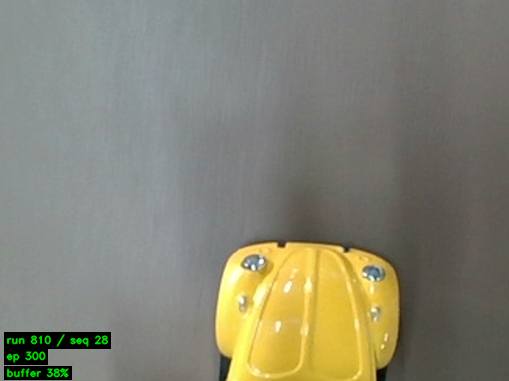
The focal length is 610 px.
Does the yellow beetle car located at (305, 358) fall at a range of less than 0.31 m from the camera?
Yes.
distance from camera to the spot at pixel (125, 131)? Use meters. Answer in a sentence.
Seen from the camera, the spot at pixel (125, 131) lies at a depth of 0.167 m.
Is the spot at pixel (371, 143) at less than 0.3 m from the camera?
Yes.
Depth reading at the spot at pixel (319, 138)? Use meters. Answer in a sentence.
Seen from the camera, the spot at pixel (319, 138) lies at a depth of 0.162 m.
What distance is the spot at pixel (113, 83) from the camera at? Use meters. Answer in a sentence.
Along the camera's viewing axis, the spot at pixel (113, 83) is 0.167 m out.
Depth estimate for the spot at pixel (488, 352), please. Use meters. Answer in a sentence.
Relative to the camera, the spot at pixel (488, 352) sits at a depth of 0.161 m.
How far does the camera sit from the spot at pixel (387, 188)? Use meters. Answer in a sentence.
The spot at pixel (387, 188) sits 0.161 m from the camera.
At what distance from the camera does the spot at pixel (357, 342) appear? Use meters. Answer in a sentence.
The spot at pixel (357, 342) lies at roughly 0.136 m from the camera.
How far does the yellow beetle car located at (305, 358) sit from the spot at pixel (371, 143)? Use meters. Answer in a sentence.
The Euclidean distance from the spot at pixel (371, 143) to the yellow beetle car located at (305, 358) measures 0.060 m.
